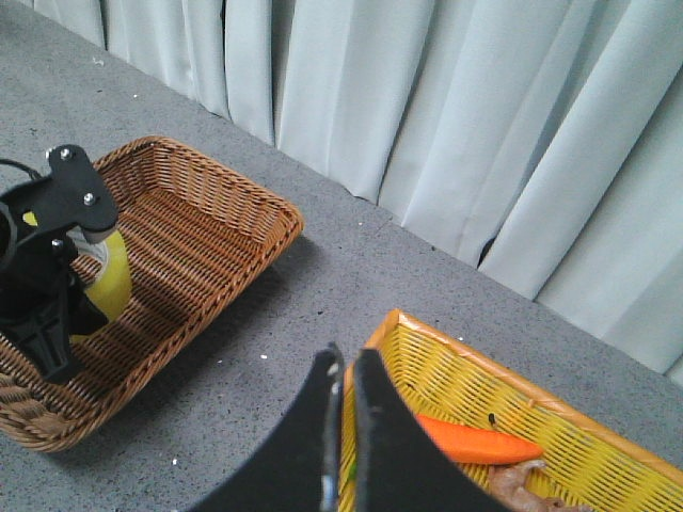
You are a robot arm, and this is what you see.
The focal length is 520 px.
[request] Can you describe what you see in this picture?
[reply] A black gripper on the left holds a round yellow object over a brown basket, while a blurry dark gripper in the foreground is near a yellow container holding an orange item, all on a speckled gray surface in front of pale curtains.
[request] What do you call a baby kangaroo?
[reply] A baby kangaroo is called a joey.
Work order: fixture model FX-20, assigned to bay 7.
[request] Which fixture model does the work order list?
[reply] The work order lists fixture model FX-20.
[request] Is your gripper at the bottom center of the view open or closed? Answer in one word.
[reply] Closed
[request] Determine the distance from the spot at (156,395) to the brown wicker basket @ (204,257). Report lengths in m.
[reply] 0.162
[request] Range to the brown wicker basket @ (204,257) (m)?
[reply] 0.586
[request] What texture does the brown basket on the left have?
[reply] It has a woven, wicker-like texture.
